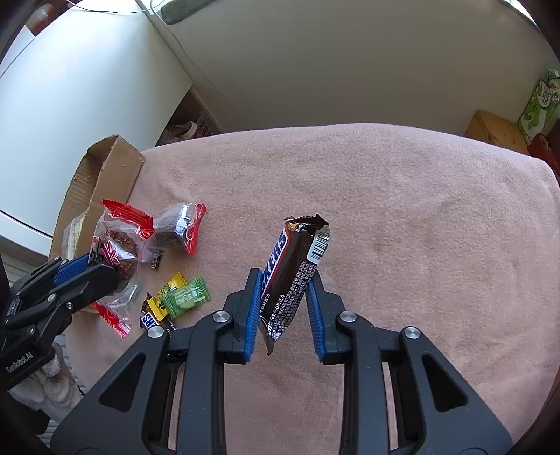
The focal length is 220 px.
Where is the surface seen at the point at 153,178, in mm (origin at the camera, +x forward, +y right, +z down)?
(246, -169, -57)

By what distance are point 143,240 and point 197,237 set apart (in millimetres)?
92

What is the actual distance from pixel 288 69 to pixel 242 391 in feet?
2.205

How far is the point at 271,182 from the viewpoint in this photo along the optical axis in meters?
0.193

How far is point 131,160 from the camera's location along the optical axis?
0.810ft

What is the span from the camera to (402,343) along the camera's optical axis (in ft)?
0.196

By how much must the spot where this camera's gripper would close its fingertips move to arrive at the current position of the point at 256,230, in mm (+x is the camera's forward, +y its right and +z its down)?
(52, -22, -29)

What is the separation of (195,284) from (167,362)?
0.125m

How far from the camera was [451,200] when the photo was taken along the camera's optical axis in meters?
0.138

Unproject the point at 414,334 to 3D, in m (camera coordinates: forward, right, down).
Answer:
(0.061, 0.050, 0.043)

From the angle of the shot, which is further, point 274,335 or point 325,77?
point 325,77

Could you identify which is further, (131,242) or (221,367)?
(131,242)

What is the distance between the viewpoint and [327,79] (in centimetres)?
50.6

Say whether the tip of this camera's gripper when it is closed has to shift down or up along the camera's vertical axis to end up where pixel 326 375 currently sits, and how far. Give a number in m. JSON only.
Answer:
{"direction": "down", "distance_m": 0.075}

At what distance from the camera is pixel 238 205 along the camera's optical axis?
19.4cm

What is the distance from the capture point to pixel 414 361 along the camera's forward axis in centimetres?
4.8

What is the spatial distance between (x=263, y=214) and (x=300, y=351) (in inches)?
4.58

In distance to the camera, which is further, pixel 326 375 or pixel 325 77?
pixel 325 77

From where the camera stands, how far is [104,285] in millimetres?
89

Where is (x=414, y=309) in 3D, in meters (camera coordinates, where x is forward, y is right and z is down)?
(0.124, 0.095, 0.063)

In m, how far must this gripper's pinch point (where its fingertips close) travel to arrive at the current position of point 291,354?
0.064

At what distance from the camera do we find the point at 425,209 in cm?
14.4

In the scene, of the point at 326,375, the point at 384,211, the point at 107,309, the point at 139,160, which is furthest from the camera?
the point at 139,160

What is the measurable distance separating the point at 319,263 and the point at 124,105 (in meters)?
0.576

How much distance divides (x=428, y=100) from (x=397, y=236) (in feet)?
1.997

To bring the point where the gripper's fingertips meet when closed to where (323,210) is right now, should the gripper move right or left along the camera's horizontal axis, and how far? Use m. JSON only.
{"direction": "right", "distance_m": 0.032}

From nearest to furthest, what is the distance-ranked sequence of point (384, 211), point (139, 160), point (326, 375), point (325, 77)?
point (326, 375) → point (384, 211) → point (139, 160) → point (325, 77)
